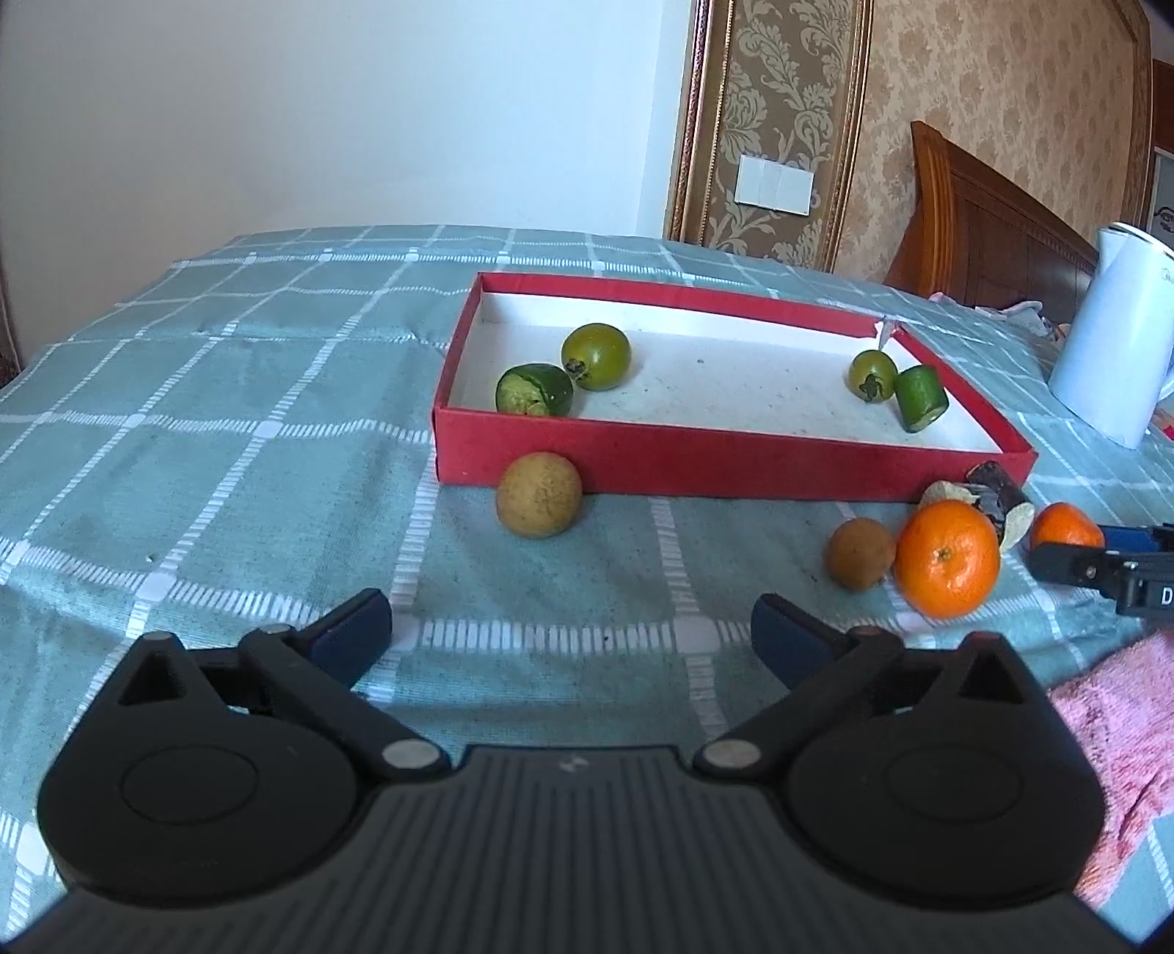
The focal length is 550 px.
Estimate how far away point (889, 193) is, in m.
0.97
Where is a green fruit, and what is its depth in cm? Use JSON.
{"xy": [596, 352], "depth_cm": 26.1}
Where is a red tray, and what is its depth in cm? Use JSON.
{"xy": [735, 398], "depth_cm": 29.3}
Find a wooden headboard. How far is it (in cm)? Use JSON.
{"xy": [980, 243], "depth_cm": 99.2}
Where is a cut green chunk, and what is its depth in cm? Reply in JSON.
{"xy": [923, 402], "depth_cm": 26.9}
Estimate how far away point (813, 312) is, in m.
0.36
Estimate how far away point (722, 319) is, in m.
0.36
